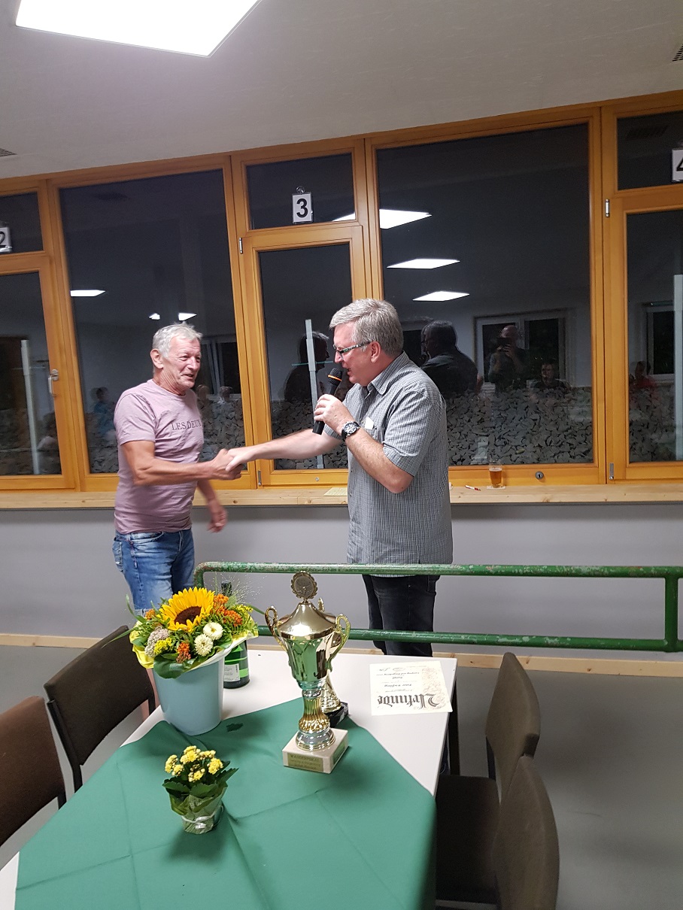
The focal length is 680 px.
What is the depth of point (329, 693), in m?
1.71
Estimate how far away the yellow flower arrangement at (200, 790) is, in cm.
138.6
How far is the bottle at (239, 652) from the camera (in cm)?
199.8
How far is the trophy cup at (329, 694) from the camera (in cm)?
176.3
